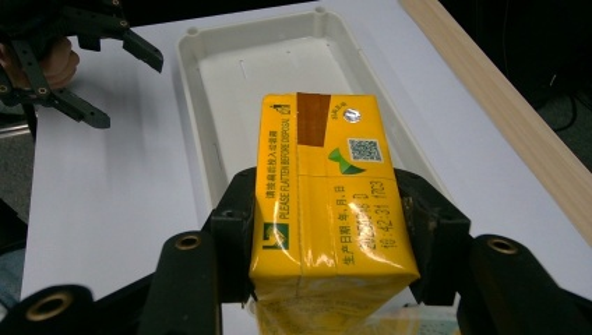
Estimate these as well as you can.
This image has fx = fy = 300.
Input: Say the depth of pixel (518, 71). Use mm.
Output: Estimated at 1227 millimetres.
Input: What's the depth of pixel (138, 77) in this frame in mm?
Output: Its depth is about 378 millimetres.
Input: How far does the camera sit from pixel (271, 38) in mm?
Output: The camera is 403 millimetres from pixel (271, 38).
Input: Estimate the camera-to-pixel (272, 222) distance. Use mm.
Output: Close to 78 millimetres.
